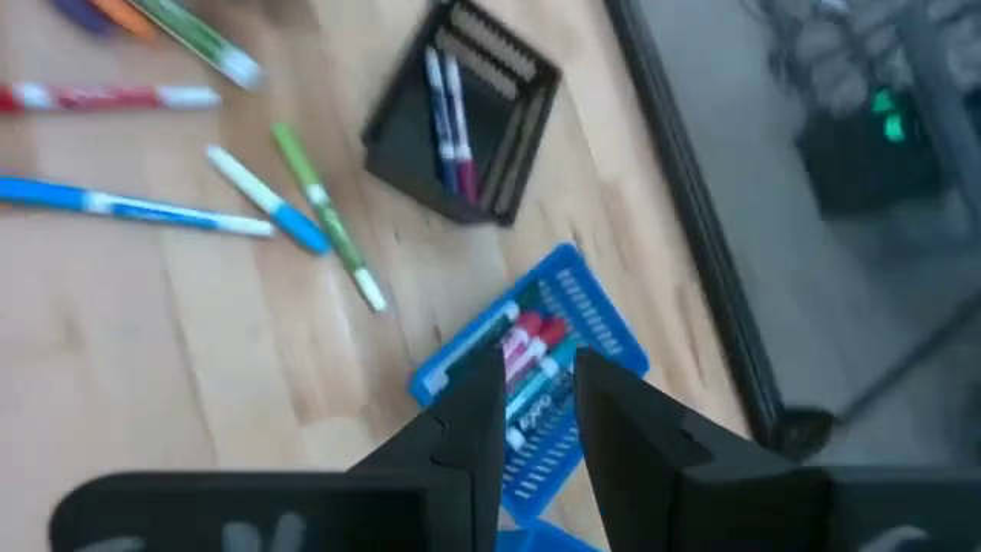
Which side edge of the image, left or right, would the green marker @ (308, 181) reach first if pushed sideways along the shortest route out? left
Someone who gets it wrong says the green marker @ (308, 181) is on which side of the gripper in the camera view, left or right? right
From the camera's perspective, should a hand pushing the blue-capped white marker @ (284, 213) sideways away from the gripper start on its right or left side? right
